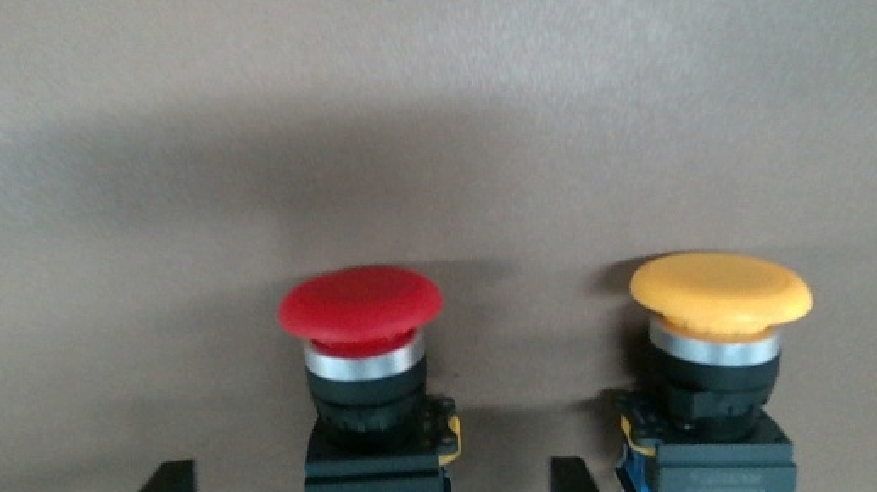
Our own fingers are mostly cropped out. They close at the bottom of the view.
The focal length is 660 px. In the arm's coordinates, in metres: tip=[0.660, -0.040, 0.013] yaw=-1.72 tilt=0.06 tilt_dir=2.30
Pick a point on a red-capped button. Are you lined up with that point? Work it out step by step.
Red-capped button: at (362, 311)
Spot straight below the gripper: (372, 475)
Error right in the image ≈ -0.001 m
Error up in the image ≈ 0.045 m
Image right, in the arm's axes = (cos(yaw), sin(yaw)) = (cos(-1.72), sin(-1.72)) = (-0.149, -0.989)
Image up, in the arm's axes = (-sin(yaw), cos(yaw)) = (0.989, -0.149)
Move = error right × image right + error up × image up = -0.001 × (-0.149, -0.989) + 0.045 × (0.989, -0.149) = (0.045, -0.006) m
Target = tip + move = (0.660, -0.040) + (0.045, -0.006) = (0.705, -0.046) m
Distance to move = √(0.045² + (-0.006)²) = 0.045 m
Lined up (within 0.02 m)? 0.045 ≥ 0.02, so no
